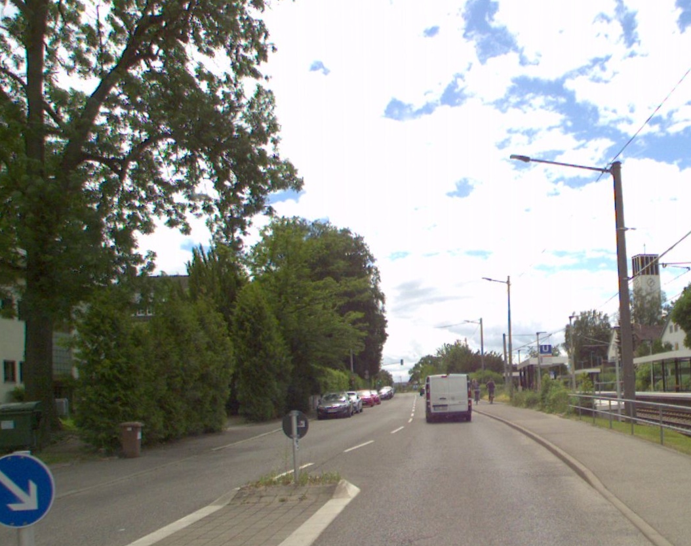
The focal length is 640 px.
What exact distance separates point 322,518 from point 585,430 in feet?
36.4

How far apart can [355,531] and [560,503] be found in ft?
8.79

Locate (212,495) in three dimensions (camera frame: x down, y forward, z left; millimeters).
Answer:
(3289, 9714, 1917)

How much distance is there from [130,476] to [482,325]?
62.7m

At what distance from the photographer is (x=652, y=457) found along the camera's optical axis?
9.91 meters

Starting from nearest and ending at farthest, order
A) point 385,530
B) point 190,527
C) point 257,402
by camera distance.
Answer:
point 385,530 → point 190,527 → point 257,402

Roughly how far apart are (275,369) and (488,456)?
23.6 metres

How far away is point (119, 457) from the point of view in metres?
17.7

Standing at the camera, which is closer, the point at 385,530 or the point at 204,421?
the point at 385,530

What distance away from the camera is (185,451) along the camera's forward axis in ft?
61.9

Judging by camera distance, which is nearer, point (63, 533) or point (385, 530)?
point (385, 530)

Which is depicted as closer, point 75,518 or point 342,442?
point 75,518

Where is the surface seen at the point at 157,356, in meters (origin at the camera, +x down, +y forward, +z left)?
(2.68, 21.44, 5.62)

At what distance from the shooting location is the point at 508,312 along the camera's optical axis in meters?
42.7

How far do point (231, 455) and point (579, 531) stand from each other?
12.9 m

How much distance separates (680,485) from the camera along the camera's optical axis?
7.54m

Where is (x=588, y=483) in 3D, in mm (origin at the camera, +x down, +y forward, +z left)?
(2985, 8455, -3526)

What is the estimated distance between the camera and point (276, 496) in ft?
28.6

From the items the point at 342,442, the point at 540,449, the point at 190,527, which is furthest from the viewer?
the point at 342,442

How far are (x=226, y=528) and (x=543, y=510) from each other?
140 inches

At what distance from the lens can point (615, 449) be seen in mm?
11209

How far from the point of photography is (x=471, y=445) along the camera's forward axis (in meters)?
14.6

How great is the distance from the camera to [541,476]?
373 inches
